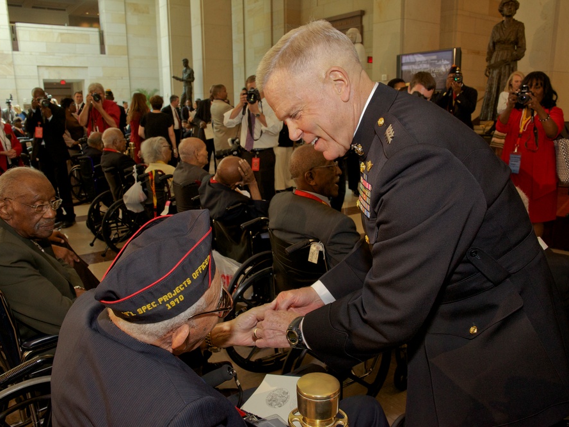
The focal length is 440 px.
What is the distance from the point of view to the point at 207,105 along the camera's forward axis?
24.3 ft

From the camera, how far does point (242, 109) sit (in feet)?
18.7

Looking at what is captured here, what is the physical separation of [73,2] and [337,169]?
2593 centimetres

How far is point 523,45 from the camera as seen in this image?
22.4 ft

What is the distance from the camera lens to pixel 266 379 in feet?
5.23

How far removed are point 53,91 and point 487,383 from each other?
2161 centimetres

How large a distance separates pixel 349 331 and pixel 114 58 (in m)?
19.9

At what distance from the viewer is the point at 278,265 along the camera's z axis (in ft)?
8.07

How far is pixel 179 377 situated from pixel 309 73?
77 centimetres

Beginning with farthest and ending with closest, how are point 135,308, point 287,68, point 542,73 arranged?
1. point 542,73
2. point 287,68
3. point 135,308

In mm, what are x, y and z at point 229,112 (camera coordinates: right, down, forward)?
(-743, -1364, 5957)

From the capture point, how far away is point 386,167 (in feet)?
3.14

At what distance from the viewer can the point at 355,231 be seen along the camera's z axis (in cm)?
238

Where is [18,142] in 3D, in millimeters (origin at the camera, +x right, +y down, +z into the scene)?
(-3895, -1042, 6442)

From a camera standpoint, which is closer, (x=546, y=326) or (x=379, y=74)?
(x=546, y=326)

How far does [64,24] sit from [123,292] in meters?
28.9

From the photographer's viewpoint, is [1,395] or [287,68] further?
[1,395]

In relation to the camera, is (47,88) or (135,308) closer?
(135,308)

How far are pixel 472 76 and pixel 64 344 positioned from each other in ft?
35.4

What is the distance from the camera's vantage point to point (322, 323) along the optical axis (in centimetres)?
114

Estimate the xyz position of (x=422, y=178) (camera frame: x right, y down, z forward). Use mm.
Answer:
(282, -72, 908)

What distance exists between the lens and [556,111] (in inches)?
140

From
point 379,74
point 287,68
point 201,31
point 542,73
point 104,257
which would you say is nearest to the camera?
point 287,68
